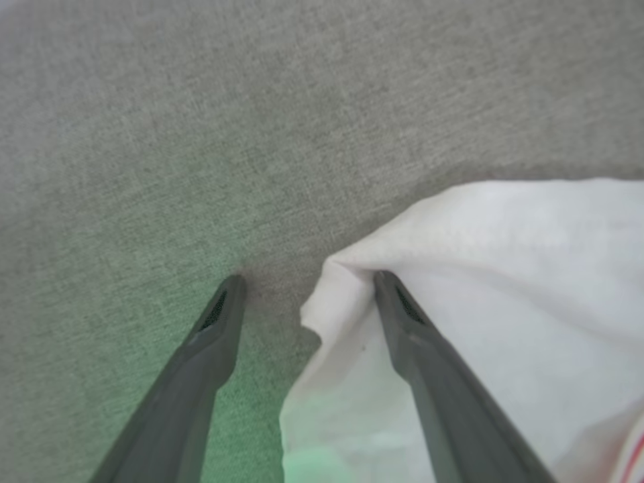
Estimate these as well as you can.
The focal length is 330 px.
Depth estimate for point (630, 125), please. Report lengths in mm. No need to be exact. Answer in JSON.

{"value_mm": 94}

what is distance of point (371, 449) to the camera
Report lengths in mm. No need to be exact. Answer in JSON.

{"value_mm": 96}

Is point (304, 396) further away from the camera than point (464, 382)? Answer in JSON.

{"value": true}

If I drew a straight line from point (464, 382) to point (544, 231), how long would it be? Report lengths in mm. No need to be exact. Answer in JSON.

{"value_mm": 54}

